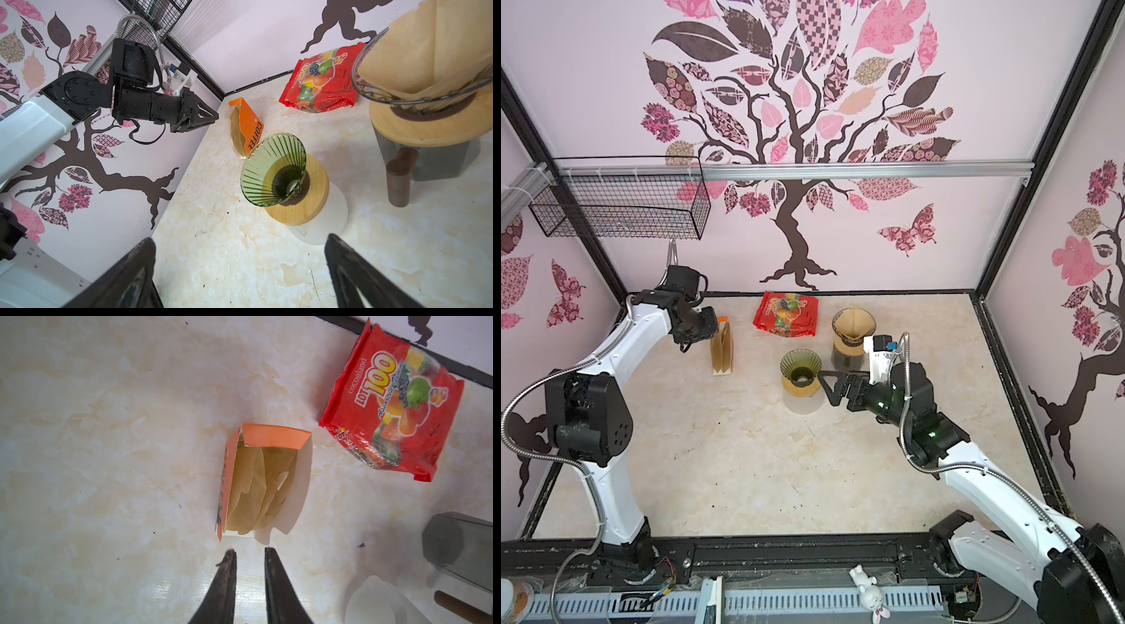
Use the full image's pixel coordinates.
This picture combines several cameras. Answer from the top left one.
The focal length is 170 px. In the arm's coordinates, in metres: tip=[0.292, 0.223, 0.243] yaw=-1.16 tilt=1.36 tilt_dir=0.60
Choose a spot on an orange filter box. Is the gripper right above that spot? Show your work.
Orange filter box: pixel (250, 128)
Going straight down, the gripper lands at: (359, 300)
Gap right in the image ~ -0.095 m
Gap up in the image ~ 0.347 m
Image right, in the arm's axes = (cos(yaw), sin(yaw)) = (cos(-1.16), sin(-1.16)) = (0.399, -0.917)
Image up, in the arm's axes = (-sin(yaw), cos(yaw)) = (0.917, 0.399)
Move = gap right * image right + gap up * image up = -0.095 * (0.399, -0.917) + 0.347 * (0.917, 0.399) = (0.280, 0.226) m
Goal = tip + move = (0.292, 0.223) + (0.280, 0.226) = (0.572, 0.449) m
Distance to move = sqrt(0.280**2 + 0.226**2) = 0.360 m
Lined up (within 0.02 m)? 0.360 >= 0.02, so no
